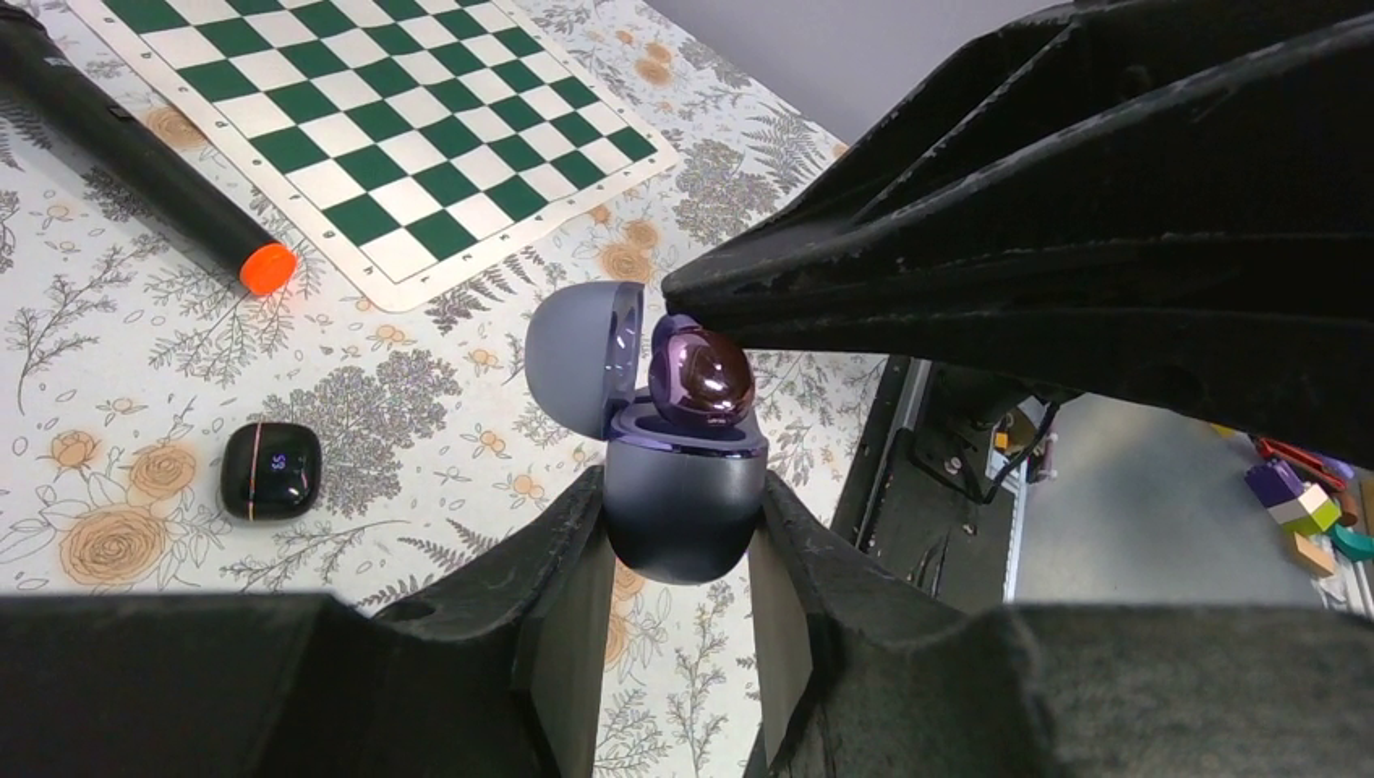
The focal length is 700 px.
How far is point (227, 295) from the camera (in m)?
0.412
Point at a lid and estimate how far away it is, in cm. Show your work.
Position in the image: (588, 316)
Edges: (576, 431), (588, 282)
Size in the image = √((588 − 576)² + (431 − 282)²) = 149 px
Physical size ≈ 2.4 cm
Distance = focal length × physical size ÷ size in the image = 700 × 2.4 ÷ 149 = 11.3 cm
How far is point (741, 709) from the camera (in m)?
0.410
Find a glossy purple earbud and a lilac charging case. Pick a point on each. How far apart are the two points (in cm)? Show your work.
Glossy purple earbud: pixel (699, 363), depth ≈ 11.4 cm
Lilac charging case: pixel (684, 474), depth ≈ 10.8 cm
Offset in the image plane ≈ 1.7 cm
Depth offset = 11.4 − 10.8 = 0.6 cm
Straight-line distance = √(offset in the image plane² + depth offset²) = √(1.7² + 0.6²) = 1.8 cm
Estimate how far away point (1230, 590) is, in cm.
66.1
